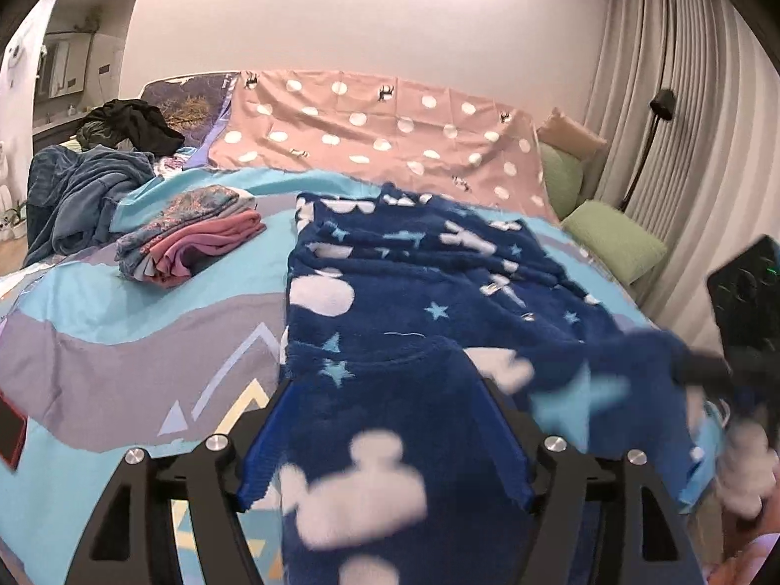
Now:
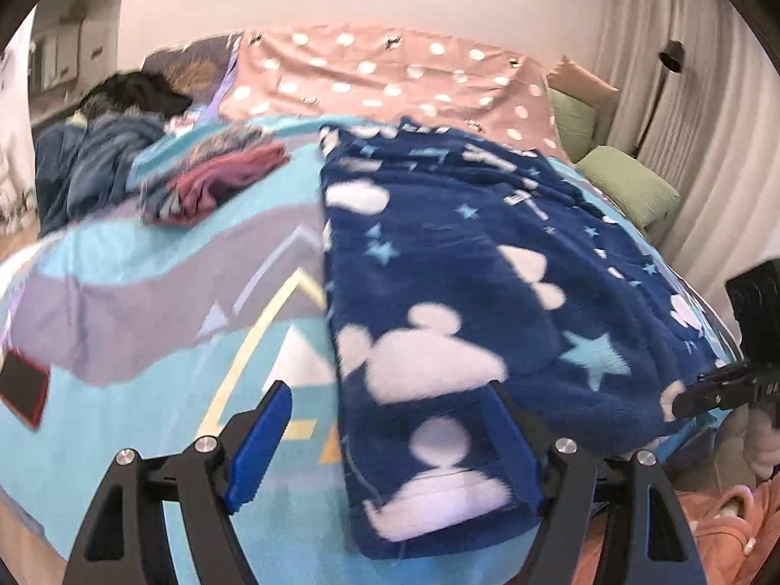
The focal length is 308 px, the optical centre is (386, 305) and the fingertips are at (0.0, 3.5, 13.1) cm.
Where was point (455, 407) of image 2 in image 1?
[386, 549]
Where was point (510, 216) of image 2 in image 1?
[484, 311]
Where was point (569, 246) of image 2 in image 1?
[545, 340]
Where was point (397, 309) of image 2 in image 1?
[340, 444]
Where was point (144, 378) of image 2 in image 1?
[111, 456]
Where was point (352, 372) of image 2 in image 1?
[289, 514]
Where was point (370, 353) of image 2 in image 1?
[304, 499]
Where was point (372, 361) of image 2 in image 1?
[305, 507]
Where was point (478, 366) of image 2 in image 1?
[412, 509]
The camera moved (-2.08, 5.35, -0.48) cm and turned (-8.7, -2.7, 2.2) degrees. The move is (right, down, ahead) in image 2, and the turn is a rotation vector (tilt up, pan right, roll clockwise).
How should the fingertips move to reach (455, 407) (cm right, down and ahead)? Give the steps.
In image 1: (386, 549)
Lens distortion: too large to triangulate
Estimated depth ≈ 13.4 cm
Right of the camera ≈ 3.2 cm
Down from the camera ≈ 4.7 cm
From the fingertips = (right, down, depth) − fingertips = (3.2, 4.7, 13.4) − (0.0, 3.5, 13.1) = (3.2, 1.2, 0.3) cm
Between the fingers? maybe
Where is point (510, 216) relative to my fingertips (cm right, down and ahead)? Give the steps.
In image 1: (484, 311)
Lens distortion: too large to triangulate
Estimated depth ≈ 29.4 cm
Right of the camera ≈ 13.0 cm
Down from the camera ≈ -9.3 cm
From the fingertips = (right, down, depth) − fingertips = (13.0, -9.3, 29.4) − (0.0, 3.5, 13.1) = (13.0, -12.8, 16.3) cm
Between the fingers? no
